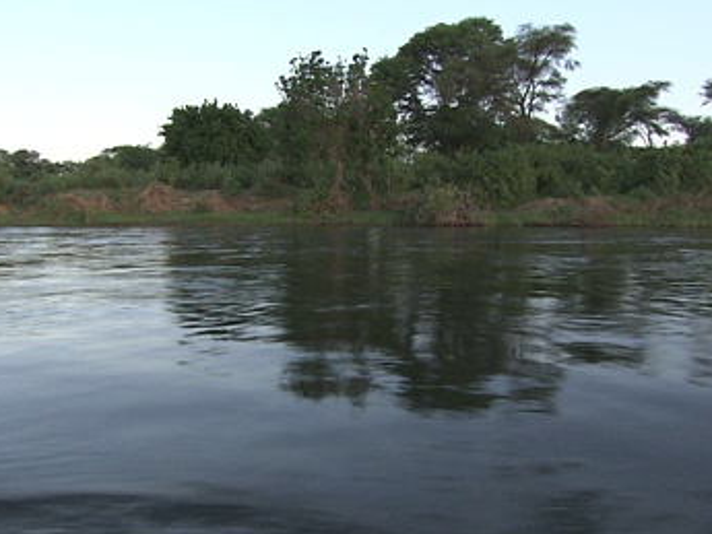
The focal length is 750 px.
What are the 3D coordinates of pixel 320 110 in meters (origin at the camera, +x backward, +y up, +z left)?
(-37.16, 7.63, 1.75)

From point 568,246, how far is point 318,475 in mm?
18509

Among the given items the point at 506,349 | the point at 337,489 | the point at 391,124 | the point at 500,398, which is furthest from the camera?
the point at 391,124

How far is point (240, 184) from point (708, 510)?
129 ft

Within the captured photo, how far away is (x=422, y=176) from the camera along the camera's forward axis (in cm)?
3700

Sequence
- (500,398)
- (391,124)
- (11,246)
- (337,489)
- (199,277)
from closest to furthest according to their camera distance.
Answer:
(337,489), (500,398), (199,277), (11,246), (391,124)

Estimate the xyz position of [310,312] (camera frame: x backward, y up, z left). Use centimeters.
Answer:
(-891, -54, 54)

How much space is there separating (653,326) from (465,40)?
45.7m

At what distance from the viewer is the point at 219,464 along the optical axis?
3911 millimetres

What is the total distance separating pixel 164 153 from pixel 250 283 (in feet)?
148

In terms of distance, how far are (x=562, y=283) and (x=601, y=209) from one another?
23268 millimetres

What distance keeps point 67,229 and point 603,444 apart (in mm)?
32787

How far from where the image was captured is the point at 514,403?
505 cm

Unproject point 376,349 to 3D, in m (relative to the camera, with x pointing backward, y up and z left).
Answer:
(-6.71, -0.74, -0.18)

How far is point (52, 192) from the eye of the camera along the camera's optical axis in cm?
4223

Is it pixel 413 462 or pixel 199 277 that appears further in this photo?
pixel 199 277

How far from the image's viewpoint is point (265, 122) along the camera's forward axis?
59641 millimetres

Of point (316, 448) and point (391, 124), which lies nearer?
point (316, 448)

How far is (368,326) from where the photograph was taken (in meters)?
7.82

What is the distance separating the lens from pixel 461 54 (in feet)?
168

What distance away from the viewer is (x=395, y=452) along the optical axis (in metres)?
4.07

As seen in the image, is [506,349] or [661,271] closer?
[506,349]

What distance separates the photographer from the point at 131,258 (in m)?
17.2
